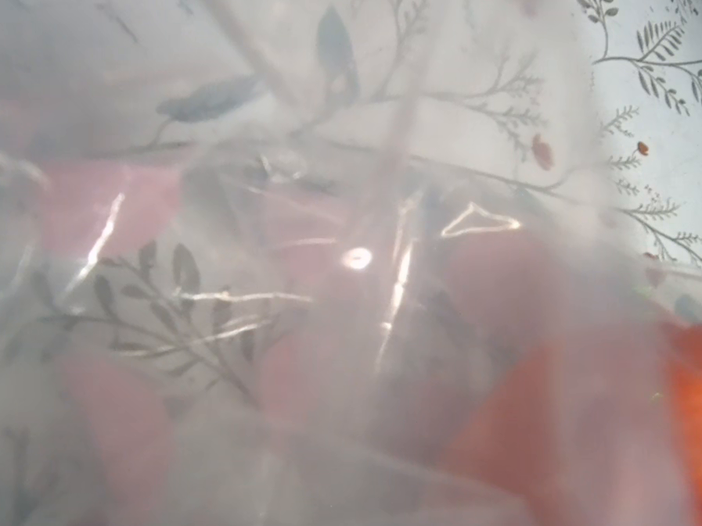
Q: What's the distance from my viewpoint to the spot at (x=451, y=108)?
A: about 15.2 cm
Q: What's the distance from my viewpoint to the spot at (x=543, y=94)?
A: about 17.7 cm
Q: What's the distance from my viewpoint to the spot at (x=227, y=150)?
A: about 11.3 cm
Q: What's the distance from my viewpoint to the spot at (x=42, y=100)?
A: about 9.8 cm
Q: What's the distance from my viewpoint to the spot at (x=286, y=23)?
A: about 13.2 cm
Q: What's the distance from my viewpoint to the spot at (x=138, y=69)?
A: about 10.9 cm
